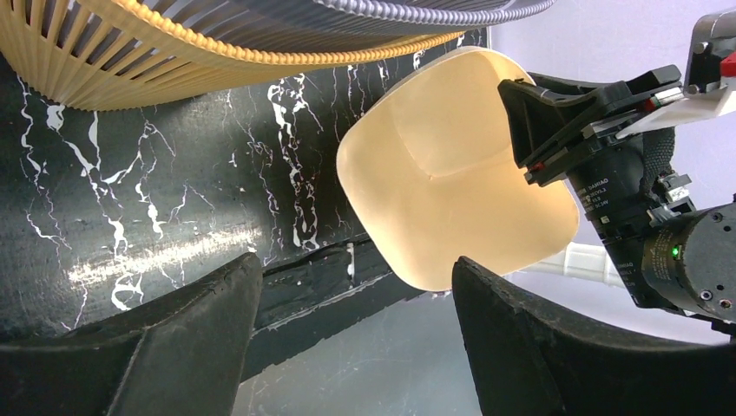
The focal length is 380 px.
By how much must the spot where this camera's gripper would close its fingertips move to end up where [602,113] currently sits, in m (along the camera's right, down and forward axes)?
(0.149, -0.078, 0.076)

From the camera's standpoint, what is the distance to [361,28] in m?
0.106

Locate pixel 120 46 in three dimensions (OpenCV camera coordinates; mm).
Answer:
(-86, -59, 132)

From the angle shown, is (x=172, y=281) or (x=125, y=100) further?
(x=172, y=281)

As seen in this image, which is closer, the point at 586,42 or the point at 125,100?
the point at 125,100

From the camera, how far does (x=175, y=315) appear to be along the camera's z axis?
8.1cm

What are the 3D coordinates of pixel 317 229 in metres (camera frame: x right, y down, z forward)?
(-0.060, 0.024, 0.512)

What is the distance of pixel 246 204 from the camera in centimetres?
43.8

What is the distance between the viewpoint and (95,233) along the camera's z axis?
0.338m

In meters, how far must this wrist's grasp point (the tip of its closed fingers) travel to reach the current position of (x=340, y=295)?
0.413

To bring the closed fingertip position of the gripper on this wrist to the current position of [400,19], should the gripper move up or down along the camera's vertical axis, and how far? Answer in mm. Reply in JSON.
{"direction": "up", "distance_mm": 70}

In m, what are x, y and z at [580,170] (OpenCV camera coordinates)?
(0.153, -0.029, 0.260)

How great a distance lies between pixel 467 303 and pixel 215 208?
0.351 m

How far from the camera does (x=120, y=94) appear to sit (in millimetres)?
237

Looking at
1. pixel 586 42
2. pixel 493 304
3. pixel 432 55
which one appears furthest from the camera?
pixel 586 42

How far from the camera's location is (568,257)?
521 mm

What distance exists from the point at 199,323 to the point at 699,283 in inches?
9.44

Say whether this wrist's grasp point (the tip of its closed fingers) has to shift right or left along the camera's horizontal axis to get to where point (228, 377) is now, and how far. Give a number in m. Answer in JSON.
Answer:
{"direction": "left", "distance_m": 0.037}

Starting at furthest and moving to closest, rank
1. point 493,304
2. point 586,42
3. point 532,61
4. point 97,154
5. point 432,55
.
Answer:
point 532,61
point 586,42
point 432,55
point 97,154
point 493,304

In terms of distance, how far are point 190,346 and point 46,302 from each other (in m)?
0.331

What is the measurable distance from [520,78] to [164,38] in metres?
0.317

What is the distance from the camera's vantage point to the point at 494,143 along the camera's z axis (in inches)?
16.79

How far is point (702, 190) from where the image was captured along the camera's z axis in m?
0.630

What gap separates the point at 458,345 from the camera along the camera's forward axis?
789 mm

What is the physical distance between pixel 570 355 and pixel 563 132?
23.1 cm

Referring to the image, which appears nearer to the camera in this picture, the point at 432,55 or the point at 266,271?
the point at 266,271

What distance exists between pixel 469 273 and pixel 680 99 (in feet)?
0.657
